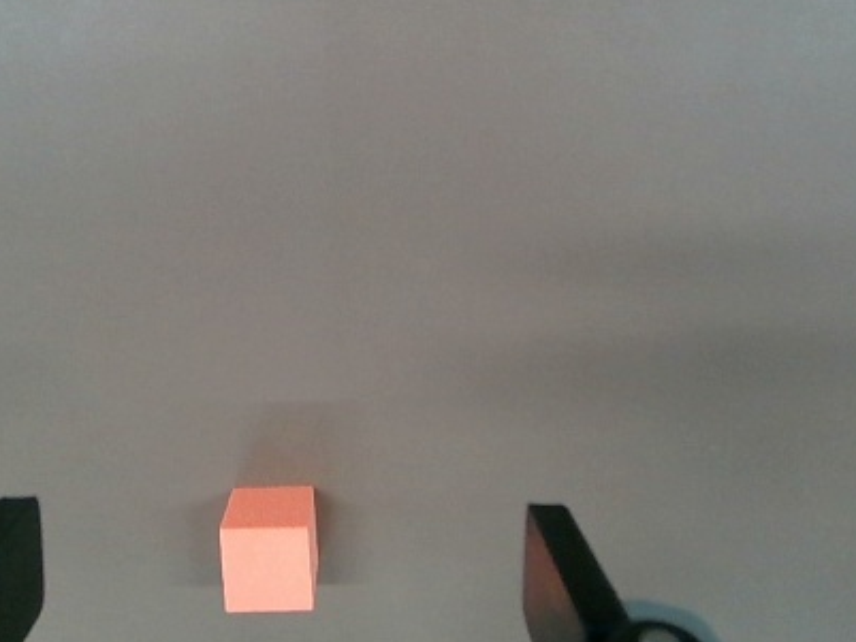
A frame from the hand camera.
[INFO] the orange block distance to camera: 55cm
[INFO] wrist-cam vertical offset from the tool axis to the orange block: down: 20cm
[INFO] lateral move to align with the orange block: left: 4cm
